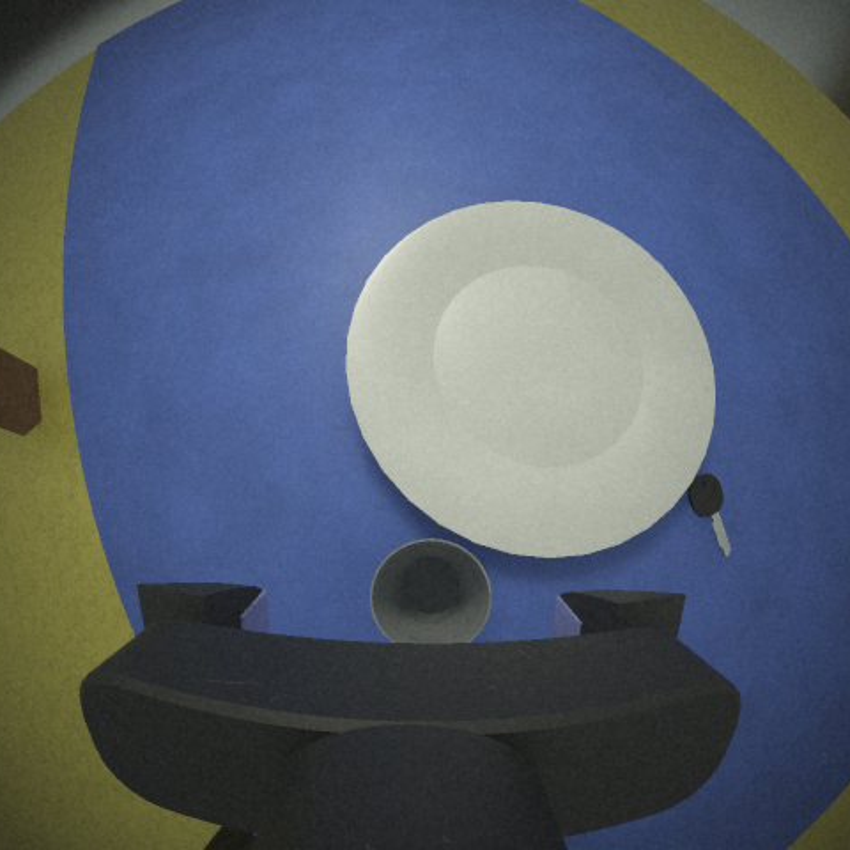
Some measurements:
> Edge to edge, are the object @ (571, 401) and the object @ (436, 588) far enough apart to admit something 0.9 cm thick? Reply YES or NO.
YES
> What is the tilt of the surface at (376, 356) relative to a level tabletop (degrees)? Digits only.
11
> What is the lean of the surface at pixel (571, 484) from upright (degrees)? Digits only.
71
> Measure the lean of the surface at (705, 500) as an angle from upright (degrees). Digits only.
90
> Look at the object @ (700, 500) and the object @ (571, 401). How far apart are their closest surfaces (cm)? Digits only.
1.5
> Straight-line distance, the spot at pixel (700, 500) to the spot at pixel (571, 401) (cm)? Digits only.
10.7
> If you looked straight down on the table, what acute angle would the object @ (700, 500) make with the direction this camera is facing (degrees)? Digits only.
18
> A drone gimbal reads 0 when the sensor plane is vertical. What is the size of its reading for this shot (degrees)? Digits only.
75
